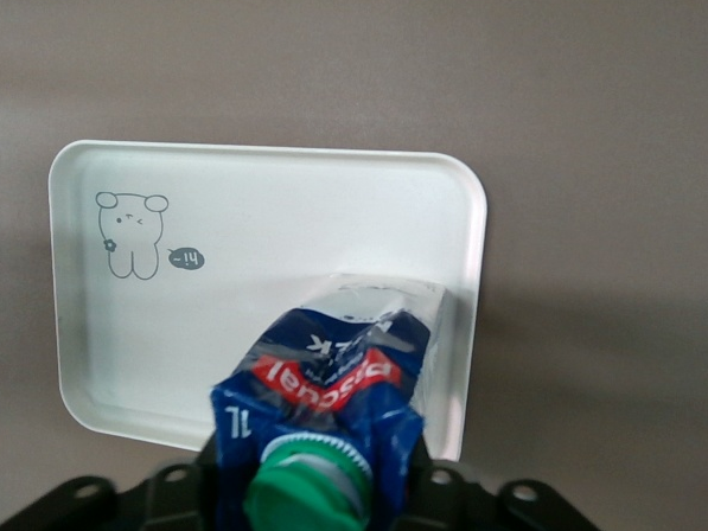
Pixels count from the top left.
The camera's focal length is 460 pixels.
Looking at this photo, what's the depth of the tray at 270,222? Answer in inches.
12.3 in

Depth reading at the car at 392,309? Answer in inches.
I can't spot any car.

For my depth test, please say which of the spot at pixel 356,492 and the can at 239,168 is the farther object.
I don't see a can.

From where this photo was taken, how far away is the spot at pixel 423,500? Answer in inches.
4.1 in

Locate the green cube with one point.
I can't see the green cube here.

